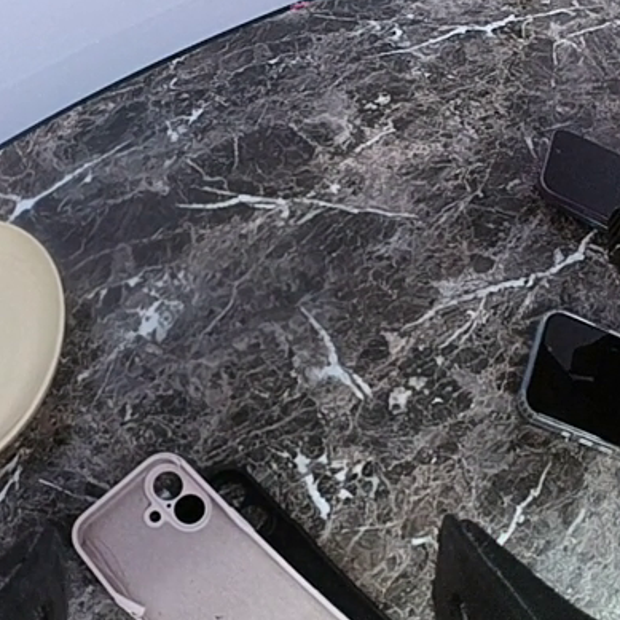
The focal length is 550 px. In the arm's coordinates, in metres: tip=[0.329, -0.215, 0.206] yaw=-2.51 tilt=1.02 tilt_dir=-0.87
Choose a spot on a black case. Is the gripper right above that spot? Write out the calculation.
Black case: at (313, 557)
Where the gripper would land: (289, 582)
Gap right in the image: about 0.012 m
Gap up in the image: about 0.013 m
Image right, in the arm's axes = (cos(yaw), sin(yaw)) = (cos(-2.51), sin(-2.51)) = (-0.807, -0.590)
Image up, in the arm's axes = (-sin(yaw), cos(yaw)) = (0.590, -0.807)
Move = gap right * image right + gap up * image up = 0.012 * (-0.807, -0.590) + 0.013 * (0.590, -0.807) = (-0.002, -0.018) m
Goal = tip + move = (0.329, -0.215) + (-0.002, -0.018) = (0.327, -0.233) m
Distance to move = sqrt((-0.002)^2 + (-0.018)^2) = 0.018 m
Lined up (within 0.02 m)? 0.018 < 0.02, so yes
